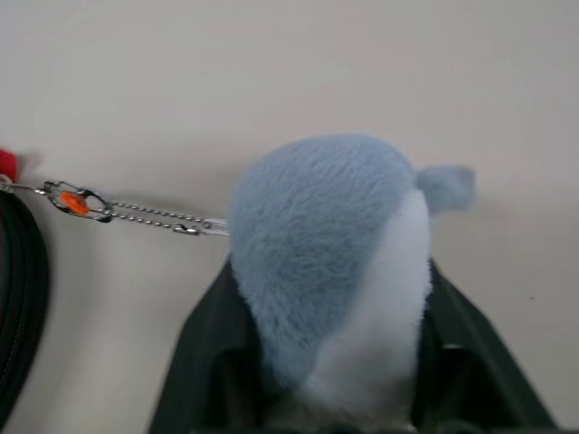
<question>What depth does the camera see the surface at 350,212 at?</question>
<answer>Approximately 6.7 cm</answer>
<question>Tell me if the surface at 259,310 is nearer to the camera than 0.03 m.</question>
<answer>Nope</answer>
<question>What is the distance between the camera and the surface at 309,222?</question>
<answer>Approximately 6.7 cm</answer>
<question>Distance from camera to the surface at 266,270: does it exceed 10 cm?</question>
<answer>Nope</answer>
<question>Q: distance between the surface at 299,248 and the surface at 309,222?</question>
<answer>Approximately 0.5 cm</answer>
